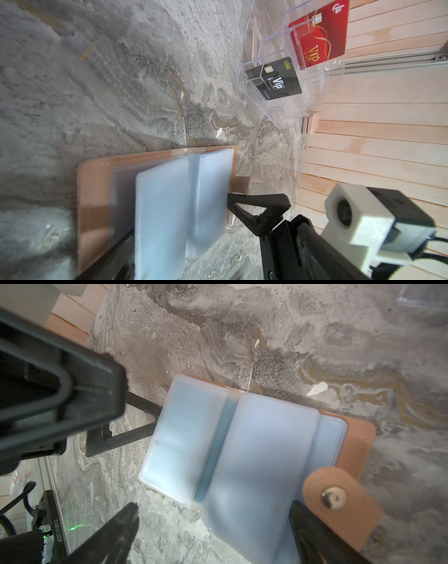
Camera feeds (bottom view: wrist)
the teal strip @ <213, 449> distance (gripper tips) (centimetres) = 4
